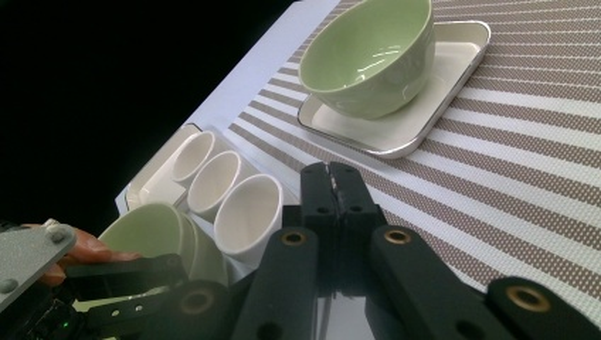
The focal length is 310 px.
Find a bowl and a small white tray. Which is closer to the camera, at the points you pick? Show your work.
Bowl: at (367, 55), depth ≈ 31.3 cm
Small white tray: at (389, 136), depth ≈ 26.6 cm
Depths: 26.6 < 31.3
Closer to the camera: small white tray
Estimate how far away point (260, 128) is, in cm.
40.1
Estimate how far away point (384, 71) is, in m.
0.219
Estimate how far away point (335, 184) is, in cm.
10.0
